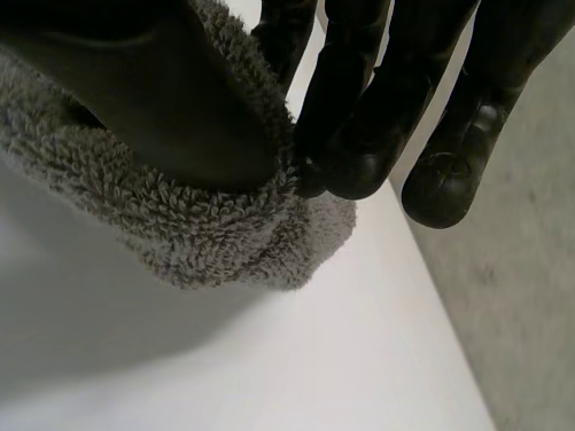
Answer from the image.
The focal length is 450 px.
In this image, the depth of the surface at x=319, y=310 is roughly 39.1 cm.
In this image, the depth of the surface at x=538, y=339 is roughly 57.6 cm.
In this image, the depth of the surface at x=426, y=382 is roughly 49.2 cm.
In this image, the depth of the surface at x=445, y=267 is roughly 64.6 cm.
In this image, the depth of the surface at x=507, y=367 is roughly 59.4 cm.
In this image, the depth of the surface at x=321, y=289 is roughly 40.9 cm.
